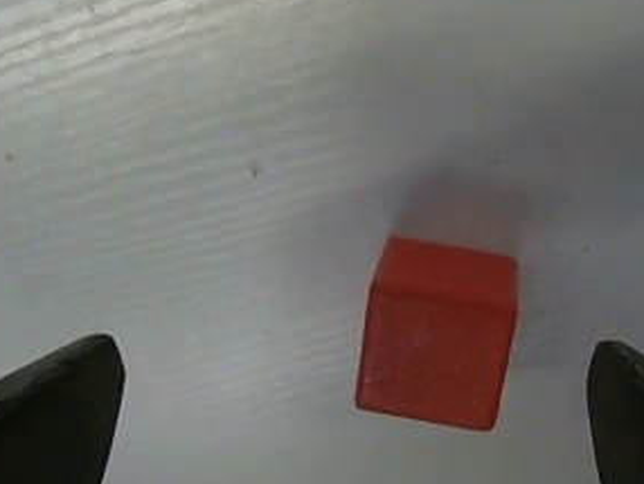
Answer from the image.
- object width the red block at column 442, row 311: 1.1 inches
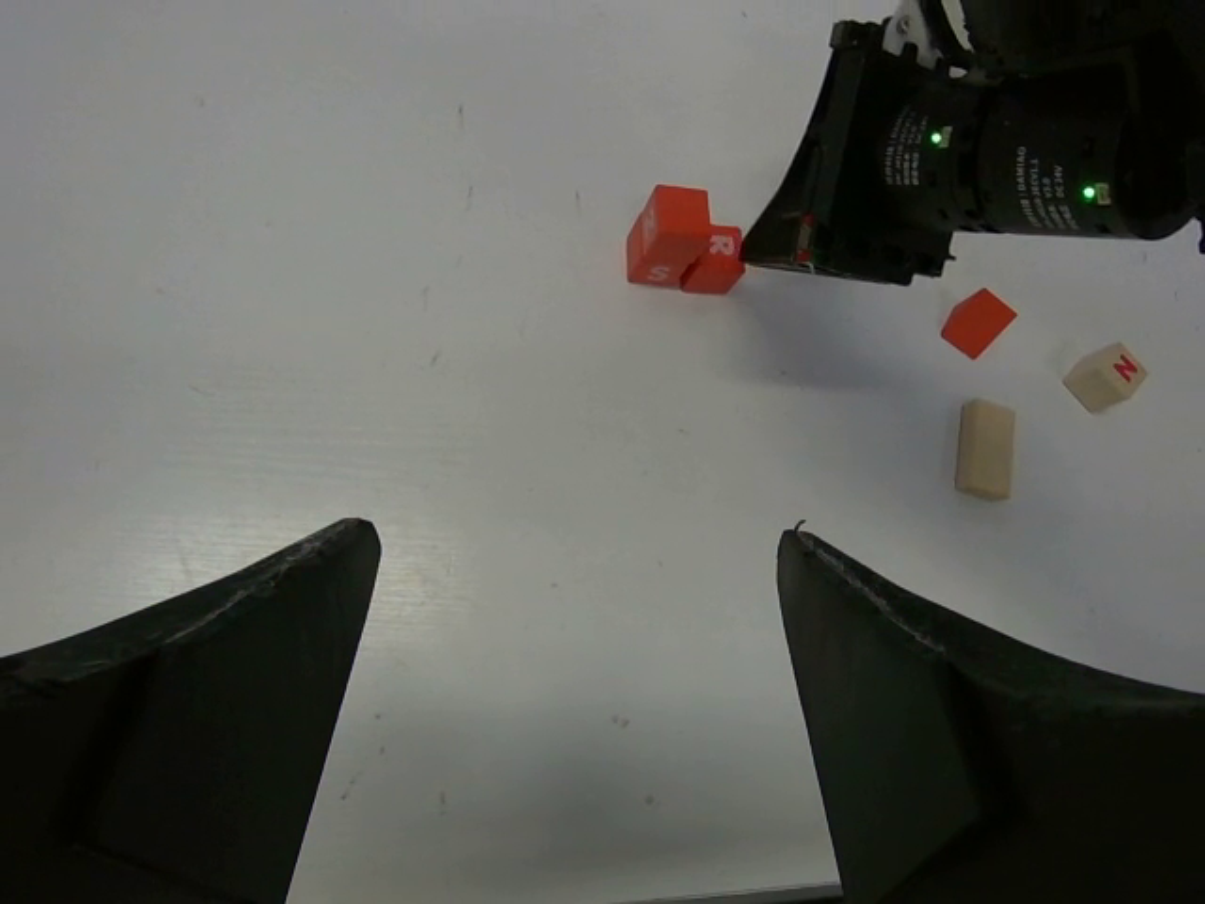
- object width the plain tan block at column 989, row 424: 1.4 inches
